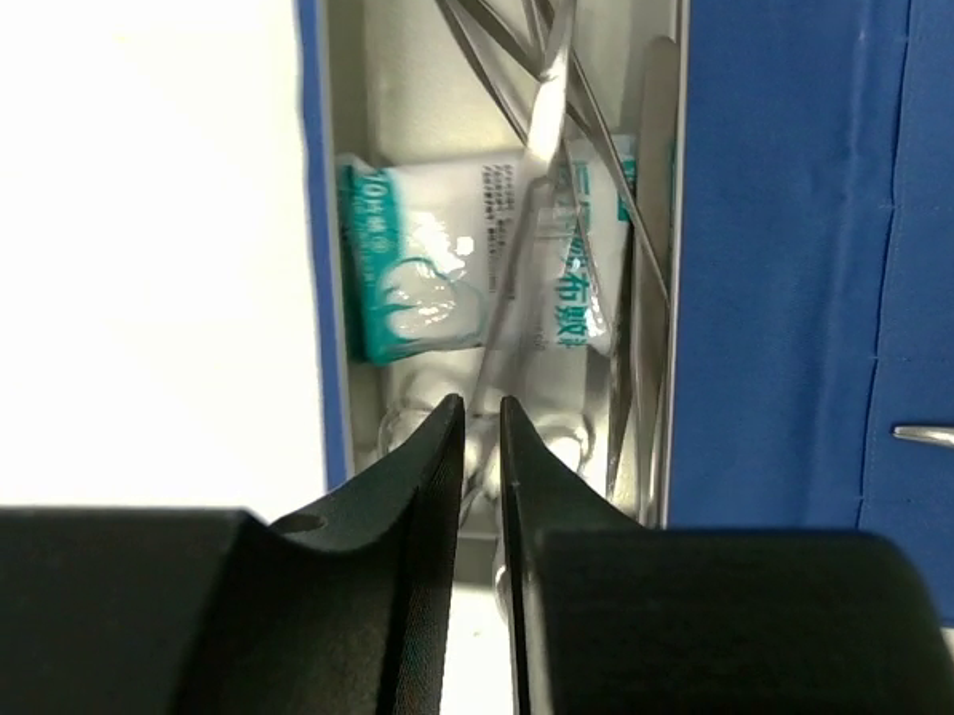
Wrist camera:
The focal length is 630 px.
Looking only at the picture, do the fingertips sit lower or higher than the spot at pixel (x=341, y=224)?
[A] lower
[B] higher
A
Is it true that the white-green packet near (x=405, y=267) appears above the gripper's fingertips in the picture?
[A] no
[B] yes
B
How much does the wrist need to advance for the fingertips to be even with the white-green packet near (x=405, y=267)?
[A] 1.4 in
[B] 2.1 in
A
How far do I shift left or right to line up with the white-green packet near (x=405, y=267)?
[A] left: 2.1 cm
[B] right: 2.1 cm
A
